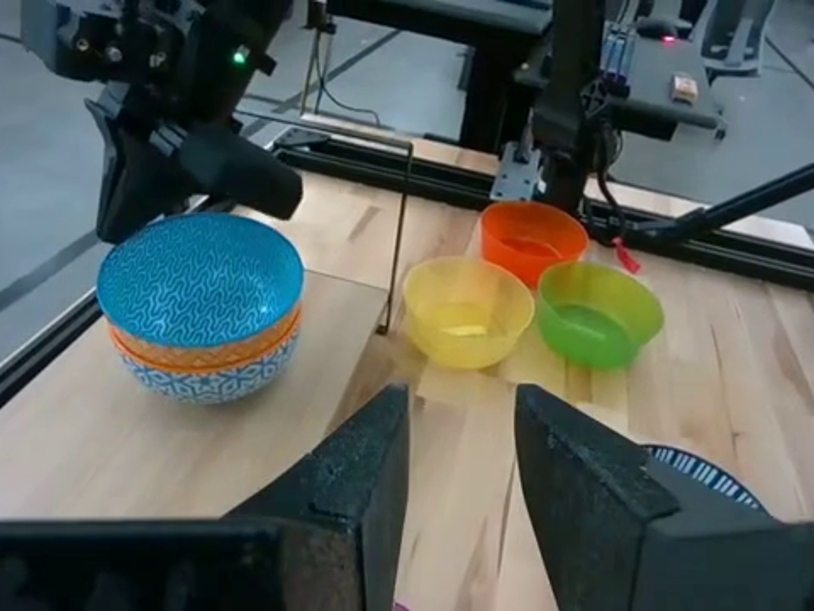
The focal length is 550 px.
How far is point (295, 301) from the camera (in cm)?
33.7
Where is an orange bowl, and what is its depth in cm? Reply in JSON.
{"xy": [206, 347], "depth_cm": 31.0}
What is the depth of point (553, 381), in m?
0.490
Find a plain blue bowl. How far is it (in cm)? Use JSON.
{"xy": [199, 277], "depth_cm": 36.6}
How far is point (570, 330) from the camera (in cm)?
49.3
